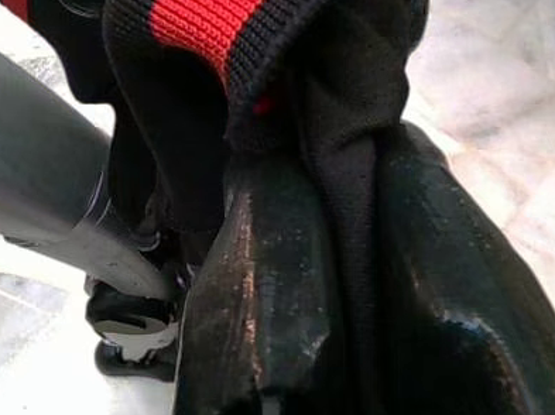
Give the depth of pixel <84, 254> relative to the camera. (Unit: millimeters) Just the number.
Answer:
384
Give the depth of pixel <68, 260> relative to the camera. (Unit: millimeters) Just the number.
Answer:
395
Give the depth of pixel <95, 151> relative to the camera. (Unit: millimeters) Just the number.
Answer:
347
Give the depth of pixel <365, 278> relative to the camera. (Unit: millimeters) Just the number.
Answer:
65
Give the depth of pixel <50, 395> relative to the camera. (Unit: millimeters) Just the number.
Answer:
796
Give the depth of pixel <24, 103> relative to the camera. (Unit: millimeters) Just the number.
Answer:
305
